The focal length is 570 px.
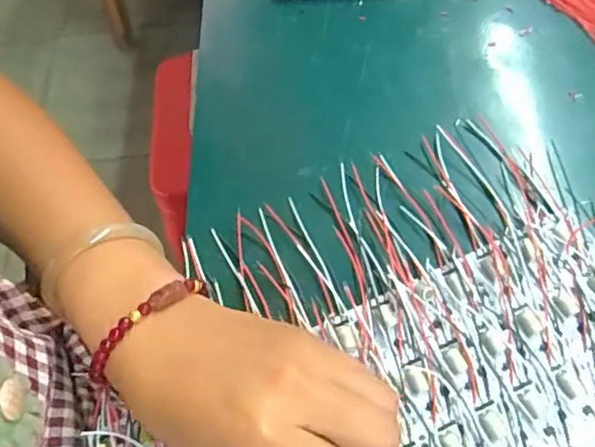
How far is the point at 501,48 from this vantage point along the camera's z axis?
0.389 m

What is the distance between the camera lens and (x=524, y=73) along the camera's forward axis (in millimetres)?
377

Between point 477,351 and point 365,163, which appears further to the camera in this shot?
point 365,163

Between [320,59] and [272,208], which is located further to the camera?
[320,59]

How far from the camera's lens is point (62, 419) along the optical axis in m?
0.308

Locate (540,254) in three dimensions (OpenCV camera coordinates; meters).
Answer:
(0.136, 0.017, 0.311)

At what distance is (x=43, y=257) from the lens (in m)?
0.303

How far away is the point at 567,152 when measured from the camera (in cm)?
33.9

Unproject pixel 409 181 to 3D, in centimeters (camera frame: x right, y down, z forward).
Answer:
(6.9, -2.5, 34.3)

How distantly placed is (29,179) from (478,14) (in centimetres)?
31.5

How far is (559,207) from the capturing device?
321 millimetres

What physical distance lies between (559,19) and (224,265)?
28.9 centimetres

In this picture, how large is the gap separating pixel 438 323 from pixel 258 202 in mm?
128

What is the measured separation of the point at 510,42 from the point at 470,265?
176mm

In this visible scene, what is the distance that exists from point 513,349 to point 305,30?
0.268 m

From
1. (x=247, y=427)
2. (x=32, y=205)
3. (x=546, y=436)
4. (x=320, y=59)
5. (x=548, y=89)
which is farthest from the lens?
(x=320, y=59)

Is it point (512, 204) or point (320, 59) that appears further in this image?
point (320, 59)

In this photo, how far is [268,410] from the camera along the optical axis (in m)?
0.217

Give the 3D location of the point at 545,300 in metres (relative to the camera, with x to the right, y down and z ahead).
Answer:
(0.134, 0.042, 0.301)

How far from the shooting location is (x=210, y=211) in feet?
1.154

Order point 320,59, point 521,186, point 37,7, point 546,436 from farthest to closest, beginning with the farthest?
point 37,7 > point 320,59 > point 521,186 > point 546,436

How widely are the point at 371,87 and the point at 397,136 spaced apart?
45 millimetres

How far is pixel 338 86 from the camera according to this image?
0.396 m
